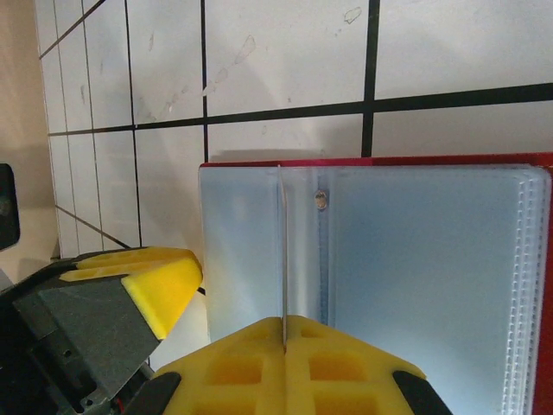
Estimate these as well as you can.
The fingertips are 4.2 centimeters off the tabletop.
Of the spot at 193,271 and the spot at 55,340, the spot at 55,340 is higher.
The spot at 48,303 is 8.0 centimeters above the tabletop.
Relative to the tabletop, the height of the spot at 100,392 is 6.5 centimeters.
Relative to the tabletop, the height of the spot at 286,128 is 0.0 centimeters.
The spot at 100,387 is 6.6 centimeters above the tabletop.
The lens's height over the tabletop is 10.2 centimeters.
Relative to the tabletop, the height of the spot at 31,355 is 8.7 centimeters.
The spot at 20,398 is 9.3 centimeters above the tabletop.
